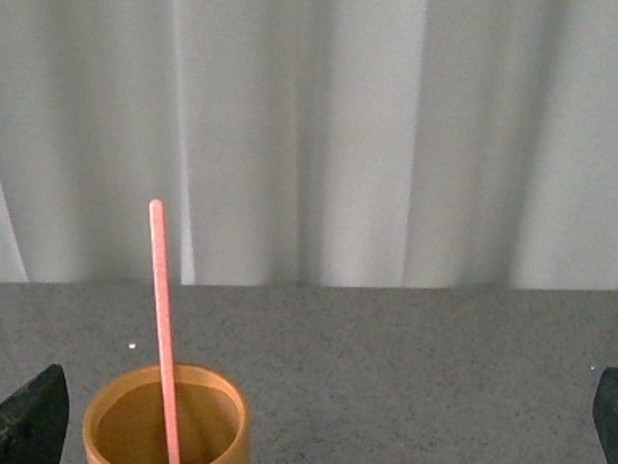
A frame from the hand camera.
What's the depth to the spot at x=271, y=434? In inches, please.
18.6
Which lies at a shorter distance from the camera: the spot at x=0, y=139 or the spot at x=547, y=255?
spot at x=0, y=139
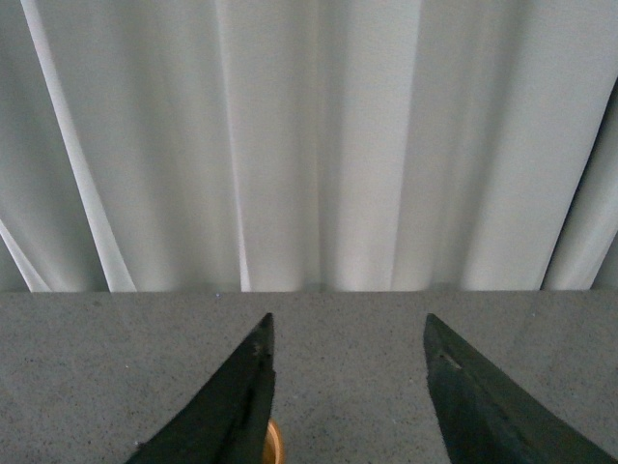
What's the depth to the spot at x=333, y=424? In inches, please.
15.5
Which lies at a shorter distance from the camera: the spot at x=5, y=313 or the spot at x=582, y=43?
spot at x=582, y=43
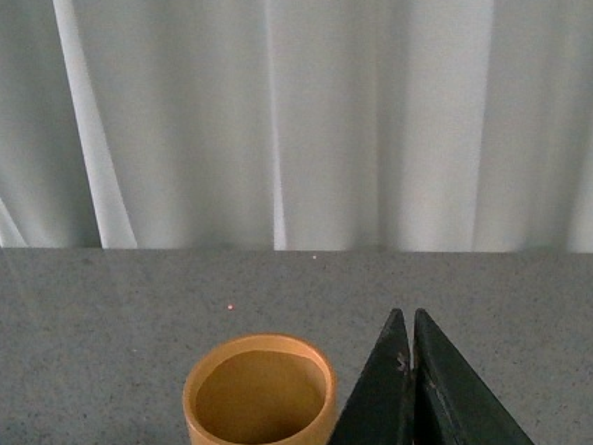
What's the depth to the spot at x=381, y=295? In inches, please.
22.0
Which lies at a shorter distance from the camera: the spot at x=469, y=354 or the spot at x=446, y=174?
spot at x=469, y=354
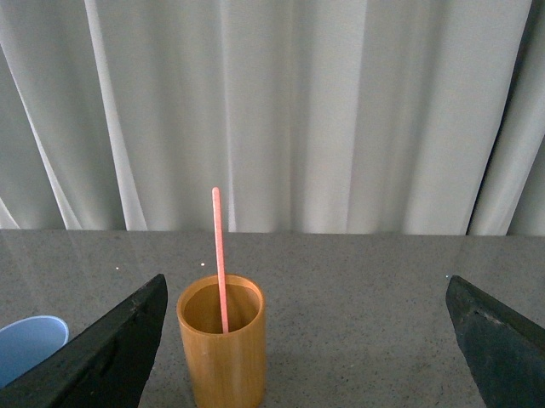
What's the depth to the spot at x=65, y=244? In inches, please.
24.3
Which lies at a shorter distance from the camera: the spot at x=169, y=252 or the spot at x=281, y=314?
spot at x=281, y=314
